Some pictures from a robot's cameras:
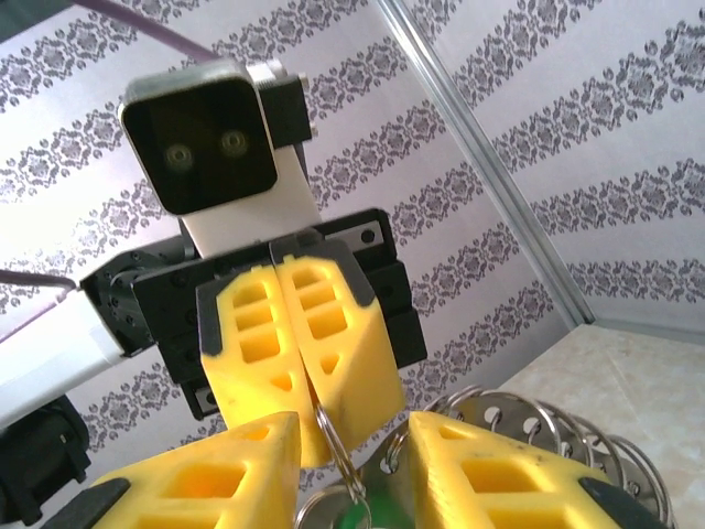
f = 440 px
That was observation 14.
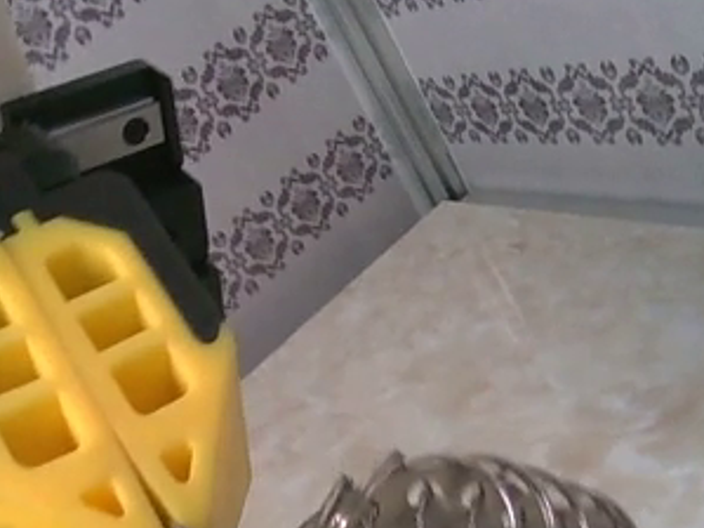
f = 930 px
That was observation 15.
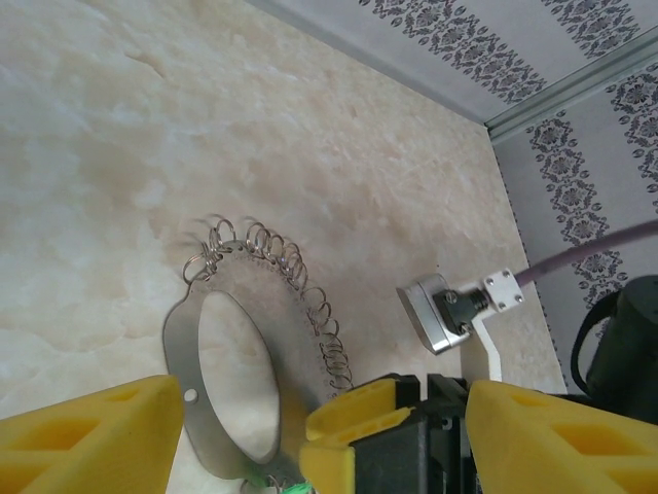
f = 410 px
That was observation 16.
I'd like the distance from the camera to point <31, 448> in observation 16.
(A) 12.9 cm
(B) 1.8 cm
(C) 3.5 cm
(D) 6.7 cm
(D) 6.7 cm
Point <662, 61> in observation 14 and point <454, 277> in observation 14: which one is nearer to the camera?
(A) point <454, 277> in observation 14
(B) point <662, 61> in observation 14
(B) point <662, 61> in observation 14
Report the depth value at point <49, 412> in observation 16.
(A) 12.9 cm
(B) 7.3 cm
(B) 7.3 cm
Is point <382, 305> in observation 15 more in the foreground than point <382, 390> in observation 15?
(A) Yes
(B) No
(B) No
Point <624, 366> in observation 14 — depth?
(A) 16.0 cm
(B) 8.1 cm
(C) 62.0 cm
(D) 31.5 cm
(C) 62.0 cm
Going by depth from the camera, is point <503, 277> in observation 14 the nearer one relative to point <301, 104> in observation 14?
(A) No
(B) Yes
(A) No
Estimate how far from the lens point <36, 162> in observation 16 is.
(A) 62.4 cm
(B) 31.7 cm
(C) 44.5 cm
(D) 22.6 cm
(D) 22.6 cm
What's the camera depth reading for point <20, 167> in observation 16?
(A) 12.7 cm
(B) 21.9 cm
(B) 21.9 cm
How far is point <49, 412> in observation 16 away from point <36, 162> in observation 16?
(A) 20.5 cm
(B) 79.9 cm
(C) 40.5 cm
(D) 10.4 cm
(A) 20.5 cm
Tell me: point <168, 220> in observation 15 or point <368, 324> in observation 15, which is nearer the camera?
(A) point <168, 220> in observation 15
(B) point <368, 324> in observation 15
(A) point <168, 220> in observation 15
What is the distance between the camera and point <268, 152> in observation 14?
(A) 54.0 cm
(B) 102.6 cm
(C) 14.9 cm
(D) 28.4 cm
(C) 14.9 cm
